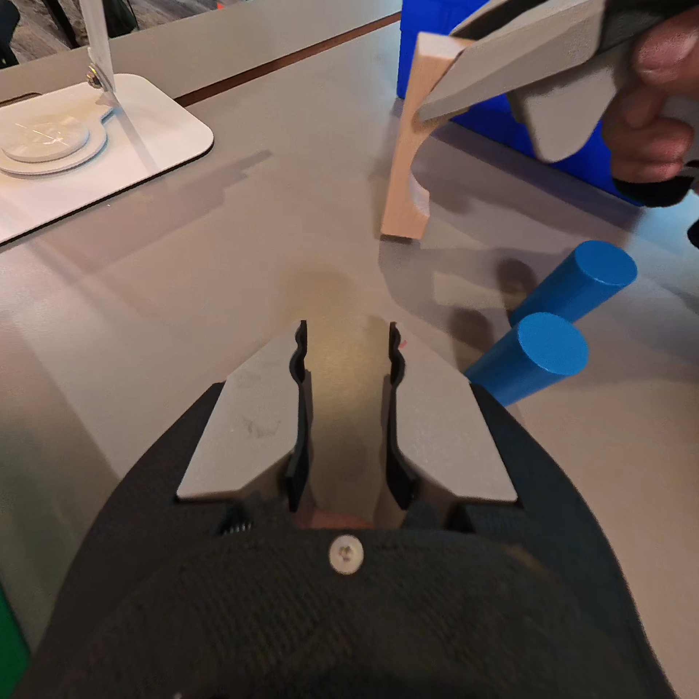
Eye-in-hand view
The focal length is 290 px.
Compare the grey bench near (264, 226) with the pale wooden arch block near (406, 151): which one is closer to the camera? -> pale wooden arch block
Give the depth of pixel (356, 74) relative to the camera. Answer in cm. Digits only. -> 33.9
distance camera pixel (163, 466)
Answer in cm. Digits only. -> 6.8
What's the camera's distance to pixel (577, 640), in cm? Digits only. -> 4.1
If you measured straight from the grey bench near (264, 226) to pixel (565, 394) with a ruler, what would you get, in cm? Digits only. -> 23.7
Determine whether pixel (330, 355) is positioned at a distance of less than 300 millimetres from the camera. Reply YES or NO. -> YES
